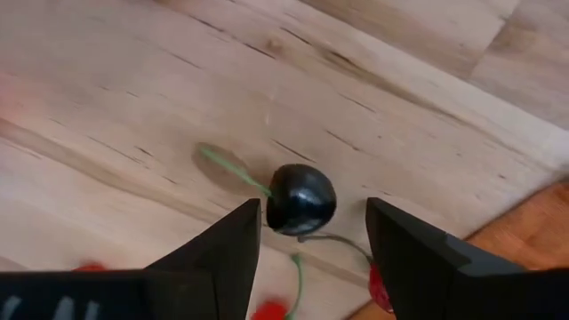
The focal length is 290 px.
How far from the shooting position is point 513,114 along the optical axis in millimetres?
90

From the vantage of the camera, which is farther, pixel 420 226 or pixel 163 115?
pixel 163 115

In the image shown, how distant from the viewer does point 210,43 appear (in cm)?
9.3

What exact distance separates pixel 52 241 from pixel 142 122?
0.10 meters

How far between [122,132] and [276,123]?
0.06 meters

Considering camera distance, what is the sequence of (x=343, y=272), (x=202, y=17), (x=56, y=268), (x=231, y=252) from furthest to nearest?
(x=56, y=268), (x=343, y=272), (x=202, y=17), (x=231, y=252)

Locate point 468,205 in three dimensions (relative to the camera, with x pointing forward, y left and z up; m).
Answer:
(0.106, -0.066, -0.017)

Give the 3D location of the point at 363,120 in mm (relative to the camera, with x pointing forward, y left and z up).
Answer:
(98, -25, 14)

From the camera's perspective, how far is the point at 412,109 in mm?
94

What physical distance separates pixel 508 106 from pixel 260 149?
8.2cm

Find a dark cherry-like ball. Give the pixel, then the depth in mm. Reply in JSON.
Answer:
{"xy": [300, 199], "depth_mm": 98}

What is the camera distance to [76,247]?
0.483ft

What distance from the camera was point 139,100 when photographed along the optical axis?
10.6 cm

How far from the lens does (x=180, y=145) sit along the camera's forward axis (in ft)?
0.37

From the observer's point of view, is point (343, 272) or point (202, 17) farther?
point (343, 272)

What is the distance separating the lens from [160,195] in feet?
0.41

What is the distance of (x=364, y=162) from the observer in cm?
10.4
